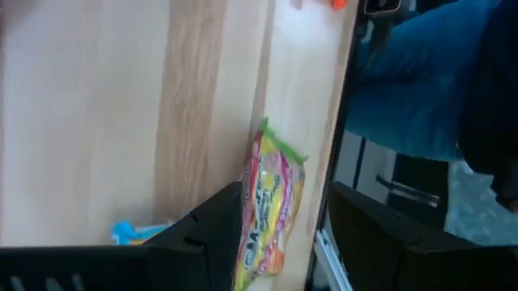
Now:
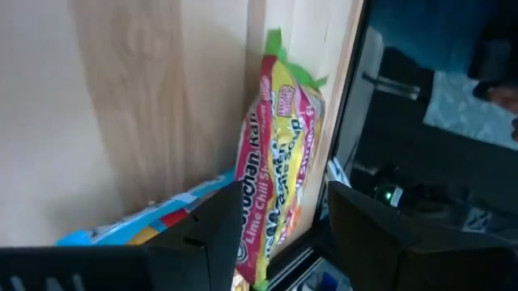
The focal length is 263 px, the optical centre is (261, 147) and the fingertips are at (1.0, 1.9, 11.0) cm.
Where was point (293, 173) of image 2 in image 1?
[273, 214]
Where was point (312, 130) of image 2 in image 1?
[289, 186]
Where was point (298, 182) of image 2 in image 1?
[278, 225]
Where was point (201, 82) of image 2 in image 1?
[218, 144]
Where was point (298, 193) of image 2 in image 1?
[279, 236]
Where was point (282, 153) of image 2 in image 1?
[265, 196]
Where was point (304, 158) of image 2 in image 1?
[283, 207]
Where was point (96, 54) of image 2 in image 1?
[165, 120]
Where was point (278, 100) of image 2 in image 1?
[265, 160]
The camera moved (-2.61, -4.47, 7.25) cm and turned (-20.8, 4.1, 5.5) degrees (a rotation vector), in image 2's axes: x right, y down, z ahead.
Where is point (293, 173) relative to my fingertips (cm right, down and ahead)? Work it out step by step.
In image 1: (273, 214)
Lens distortion: small
Without the rotation = (273, 214) rotated by (20.8, -4.1, -5.5) degrees = (256, 117)
Parallax in y = 117 − 173 = -56 px
Pixels from centre = 117 − 147 = -30 px
Depth = (focal length × move down − pixels from centre × move ahead) ÷ parallax = (263 × (-4.47) − (-30) × 7.25) ÷ (-56) = (-1175.61 − (-217.5)) ÷ (-56) = -958.11 ÷ (-56) = 17.1 cm
Right of the camera = (x − centre x) × depth ÷ focal length = (293 − 261) × 17.1 ÷ 263 = 2.1 cm
Down from the camera = (y − centre y) × depth ÷ focal length = (173 − 147) × 17.1 ÷ 263 = 1.7 cm
Offset = (right, down, depth) − fingertips = (2.1, 1.7, 17.1) − (1.0, 1.9, 11.0) = (1.1, -0.2, 6.1) cm
Between the fingers? no
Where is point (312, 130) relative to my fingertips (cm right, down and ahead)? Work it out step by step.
In image 1: (289, 186)
Lens distortion: small
Without the rotation = (289, 186) rotated by (20.8, -4.1, -5.5) degrees = (269, 87)
Parallax in x = 269 − 312 = -43 px
Pixels from centre = 269 − 261 = 8 px
Depth = (focal length × move right − pixels from centre × move ahead) ÷ parallax = (263 × (-2.61) − 8 × 7.25) ÷ (-43) = (-686.43 − 58) ÷ (-43) = -744.43 ÷ (-43) = 17.3 cm
Right of the camera = (x − centre x) × depth ÷ focal length = (312 − 261) × 17.3 ÷ 263 = 3.4 cm
Down from the camera = (y − centre y) × depth ÷ focal length = (130 − 147) × 17.3 ÷ 263 = -1.1 cm
Offset = (right, down, depth) − fingertips = (3.4, -1.1, 17.3) − (1.0, 1.9, 11.0) = (2.4, -3.0, 6.3) cm
Between the fingers? no
